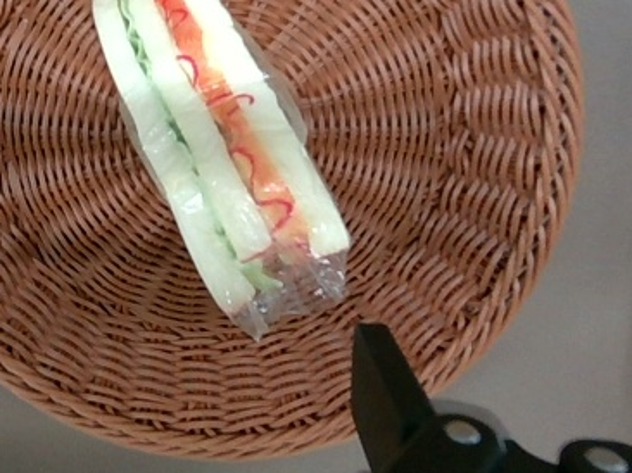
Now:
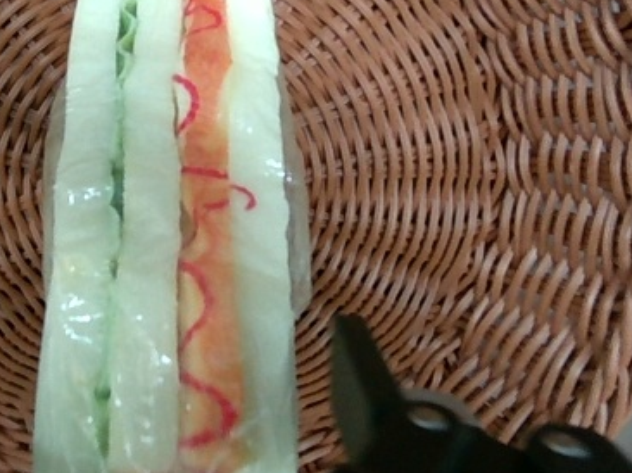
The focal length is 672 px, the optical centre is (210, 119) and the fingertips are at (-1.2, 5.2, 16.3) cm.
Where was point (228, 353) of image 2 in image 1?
[273, 178]
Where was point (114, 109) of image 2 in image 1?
[153, 93]
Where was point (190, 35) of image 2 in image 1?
[174, 30]
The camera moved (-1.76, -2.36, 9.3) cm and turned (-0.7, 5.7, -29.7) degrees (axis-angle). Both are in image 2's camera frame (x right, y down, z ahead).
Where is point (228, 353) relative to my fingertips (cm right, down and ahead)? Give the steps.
Match in image 1: (273, 178)
Lens distortion: small
Without the rotation = (273, 178) rotated by (0.7, -5.7, 29.7) degrees = (174, 176)
Shift in y = 176 − 353 = -177 px
Pixels from centre = 176 − 119 = 57 px
Depth = (focal length × move down − pixels from centre × move ahead) ÷ shift = (672 × (-2.36) − 57 × 9.3) ÷ (-177) = (-1585.92 − 530.1) ÷ (-177) = -2116.02 ÷ (-177) = 12.0 cm
Right of the camera = (x − centre x) × depth ÷ focal length = (228 − 210) × 12.0 ÷ 672 = 0.3 cm
Down from the camera = (y − centre y) × depth ÷ focal length = (353 − 119) × 12.0 ÷ 672 = 4.2 cm
Offset = (right, down, depth) − fingertips = (0.3, 4.2, 12.0) − (-1.2, 5.2, 16.3) = (1.5, -1.0, -4.3) cm
Between the fingers? maybe
